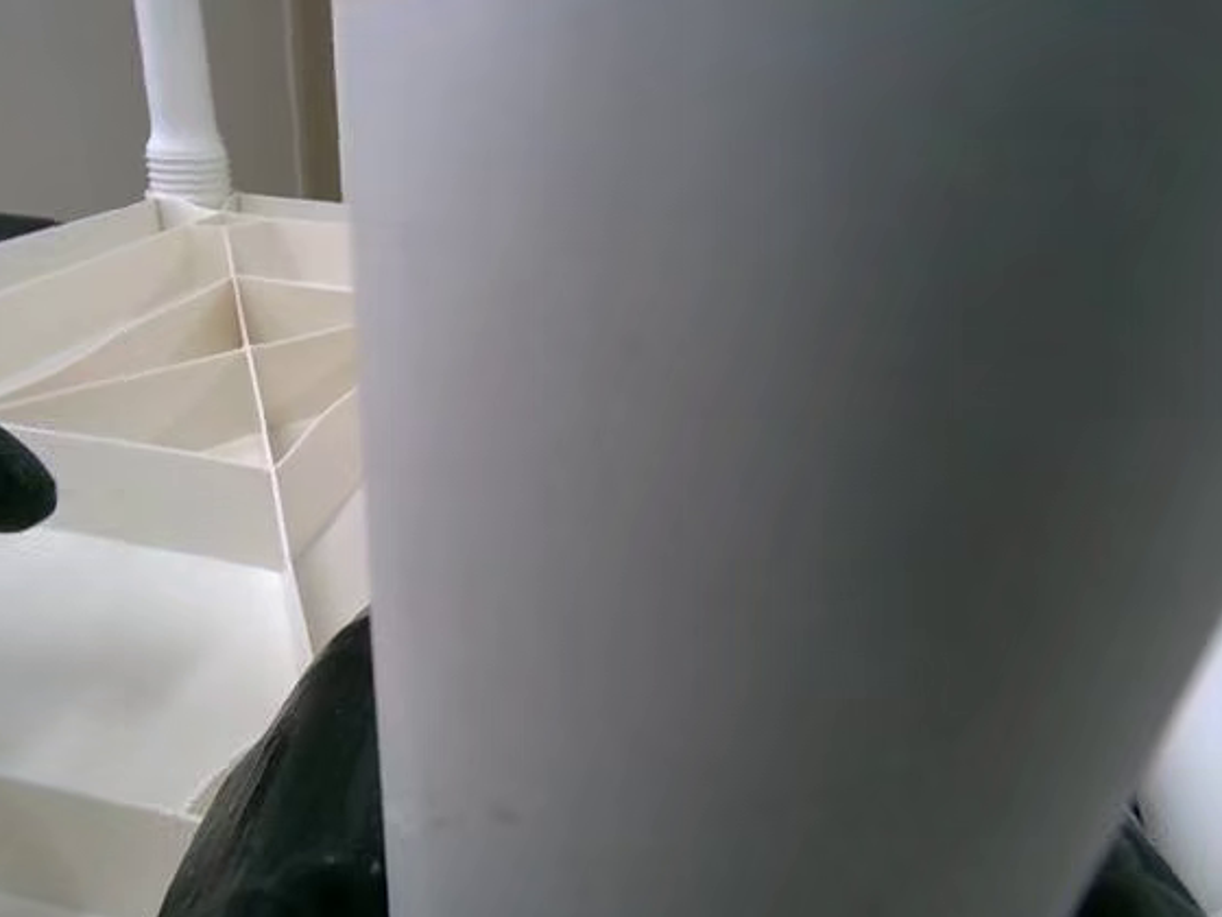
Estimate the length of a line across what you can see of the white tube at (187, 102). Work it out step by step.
Physical size ≈ 3.7 cm
Edge pixels: (149, 105), (212, 101)
Size in pixels = sqrt((212 - 149)^2 + (105 - 101)^2) = 63 px
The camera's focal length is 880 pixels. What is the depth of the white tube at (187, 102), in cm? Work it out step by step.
Distance = focal length * physical size / size in pixels = 880 * 3.7 / 63 = 51.7 cm
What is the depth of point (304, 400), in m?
0.36
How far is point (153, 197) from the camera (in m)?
0.54
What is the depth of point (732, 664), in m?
0.06
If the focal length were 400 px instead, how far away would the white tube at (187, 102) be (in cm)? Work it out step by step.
Distance = focal length * physical size / size in pixels = 400 * 3.7 / 63 = 23.5 cm
